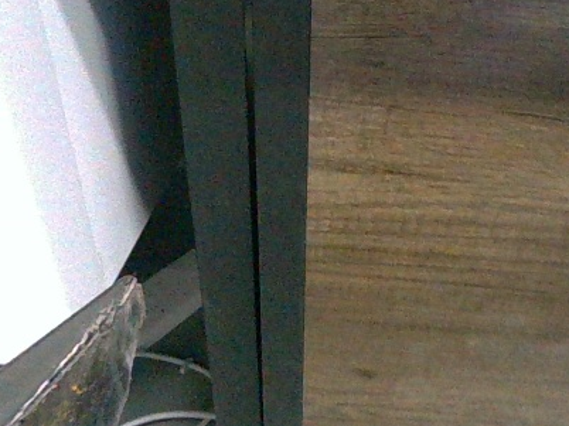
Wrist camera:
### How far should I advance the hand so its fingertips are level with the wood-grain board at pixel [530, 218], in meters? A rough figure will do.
The wood-grain board at pixel [530, 218]: 0.19 meters.

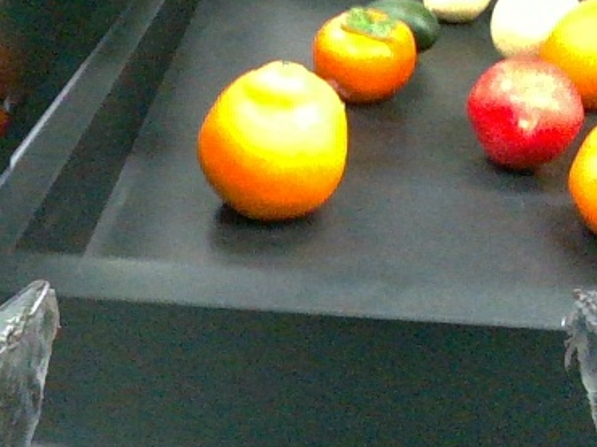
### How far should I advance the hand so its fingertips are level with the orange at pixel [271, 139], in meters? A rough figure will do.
The orange at pixel [271, 139]: 0.23 meters.

